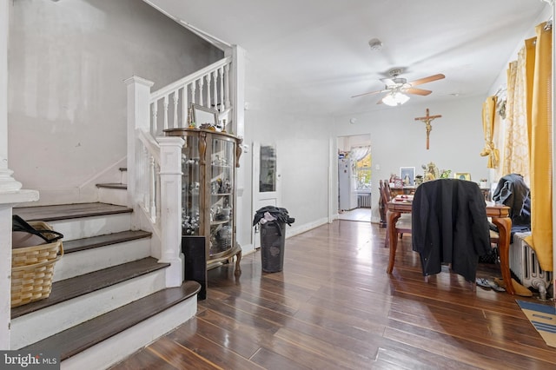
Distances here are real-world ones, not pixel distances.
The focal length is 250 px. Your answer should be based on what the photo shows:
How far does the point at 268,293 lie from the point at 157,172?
4.73 ft

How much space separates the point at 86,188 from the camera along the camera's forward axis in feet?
9.04

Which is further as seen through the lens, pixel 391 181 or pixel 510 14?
pixel 391 181

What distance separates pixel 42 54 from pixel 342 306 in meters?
3.63

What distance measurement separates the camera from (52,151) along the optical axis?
2.54 meters

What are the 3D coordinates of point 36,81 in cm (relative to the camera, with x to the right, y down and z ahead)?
(-231, -100, 242)

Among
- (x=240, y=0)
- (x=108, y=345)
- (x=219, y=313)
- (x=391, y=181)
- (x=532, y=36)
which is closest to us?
(x=108, y=345)

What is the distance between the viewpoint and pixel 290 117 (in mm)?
4613

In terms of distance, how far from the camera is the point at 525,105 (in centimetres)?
258

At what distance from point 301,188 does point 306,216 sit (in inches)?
24.0

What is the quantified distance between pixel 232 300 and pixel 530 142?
10.0 feet

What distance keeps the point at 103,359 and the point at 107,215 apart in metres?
1.10

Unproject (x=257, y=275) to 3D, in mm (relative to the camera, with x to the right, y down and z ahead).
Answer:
(-219, 973, 2703)

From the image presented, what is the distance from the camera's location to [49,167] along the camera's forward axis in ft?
8.25

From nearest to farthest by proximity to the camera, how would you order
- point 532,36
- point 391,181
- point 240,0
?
point 240,0, point 532,36, point 391,181

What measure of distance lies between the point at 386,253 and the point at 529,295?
4.93 feet

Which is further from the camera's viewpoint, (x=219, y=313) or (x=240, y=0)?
(x=240, y=0)

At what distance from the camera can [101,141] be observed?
290 cm

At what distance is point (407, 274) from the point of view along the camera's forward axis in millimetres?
2719

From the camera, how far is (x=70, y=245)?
5.63 ft

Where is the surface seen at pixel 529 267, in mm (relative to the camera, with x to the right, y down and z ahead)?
(2175, 710, 2182)

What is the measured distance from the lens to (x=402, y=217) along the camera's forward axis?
132 inches

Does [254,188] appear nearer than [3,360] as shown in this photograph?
No
